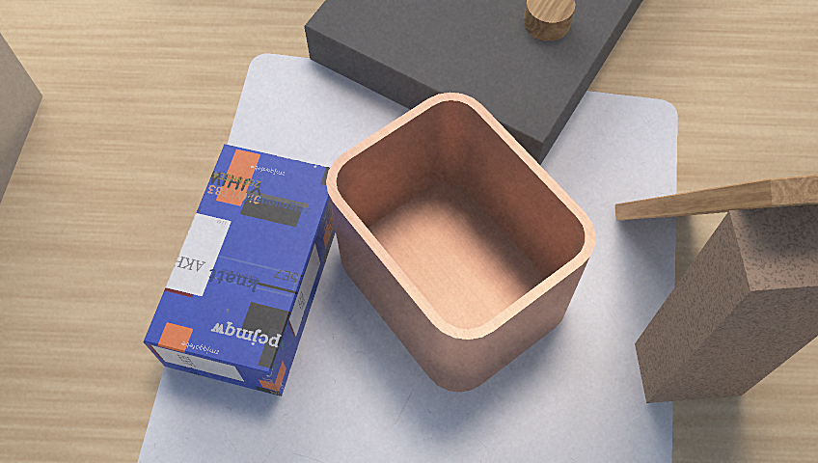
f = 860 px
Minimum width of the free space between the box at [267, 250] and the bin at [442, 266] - 0.2 inches
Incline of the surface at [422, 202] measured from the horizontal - 0°
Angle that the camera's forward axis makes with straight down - 26°
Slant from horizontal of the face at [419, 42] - 0°
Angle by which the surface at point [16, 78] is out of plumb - 0°
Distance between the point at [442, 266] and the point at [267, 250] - 3.8 inches
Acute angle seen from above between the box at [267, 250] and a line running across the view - 76°
